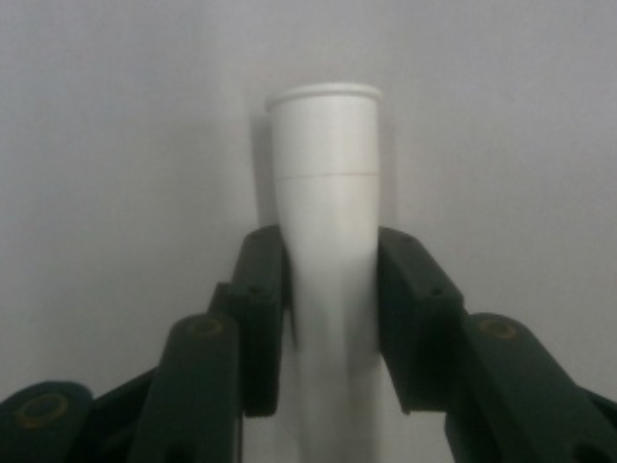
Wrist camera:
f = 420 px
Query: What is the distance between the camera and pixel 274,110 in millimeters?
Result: 79 millimetres
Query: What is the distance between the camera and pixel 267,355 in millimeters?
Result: 65 millimetres
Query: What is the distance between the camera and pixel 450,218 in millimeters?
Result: 120 millimetres
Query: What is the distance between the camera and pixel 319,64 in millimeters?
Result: 113 millimetres
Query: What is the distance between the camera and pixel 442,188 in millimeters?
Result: 119 millimetres
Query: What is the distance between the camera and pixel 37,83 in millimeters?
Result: 103 millimetres
